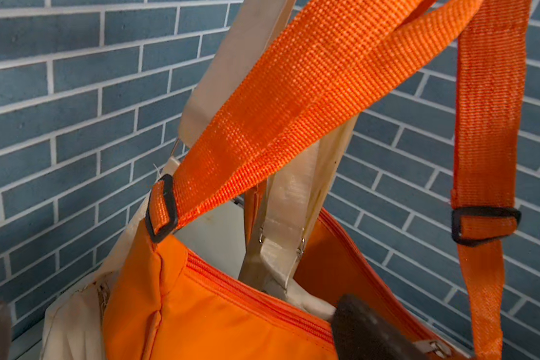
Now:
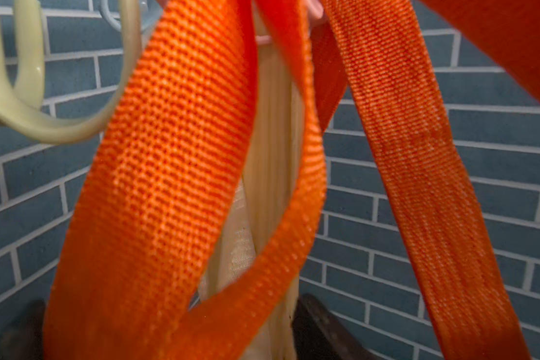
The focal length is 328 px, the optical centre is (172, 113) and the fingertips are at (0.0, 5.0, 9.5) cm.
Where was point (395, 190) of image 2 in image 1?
[466, 65]
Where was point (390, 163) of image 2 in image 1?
[471, 43]
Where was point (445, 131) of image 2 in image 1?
[522, 26]
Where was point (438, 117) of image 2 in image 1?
[522, 14]
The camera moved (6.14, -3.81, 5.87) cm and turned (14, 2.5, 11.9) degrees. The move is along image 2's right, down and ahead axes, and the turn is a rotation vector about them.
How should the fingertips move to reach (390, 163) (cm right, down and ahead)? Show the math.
Match in image 1: (471, 43)
Lens distortion: small, but non-square pixels can throw off triangulation
Estimated depth ≈ 12.7 cm
Right of the camera = (x - centre x) × depth / focal length = (390 - 172) × 12.7 / 328 = 8.4 cm
Down from the camera = (y - centre y) × depth / focal length = (163 - 113) × 12.7 / 328 = 1.9 cm
From the fingertips = (right, down, depth) - fingertips = (8.4, 1.9, 12.7) - (0.0, 5.0, 9.5) = (8.4, -3.1, 3.2) cm
Between the fingers? no
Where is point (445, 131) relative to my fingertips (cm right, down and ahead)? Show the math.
Match in image 1: (522, 26)
Lens distortion: small, but non-square pixels can throw off triangulation
Estimated depth ≈ 12.1 cm
Right of the camera = (x - centre x) × depth / focal length = (445 - 172) × 12.1 / 328 = 10.1 cm
Down from the camera = (y - centre y) × depth / focal length = (131 - 113) × 12.1 / 328 = 0.7 cm
From the fingertips = (right, down, depth) - fingertips = (10.1, 0.7, 12.1) - (0.0, 5.0, 9.5) = (10.1, -4.3, 2.6) cm
Between the fingers? no
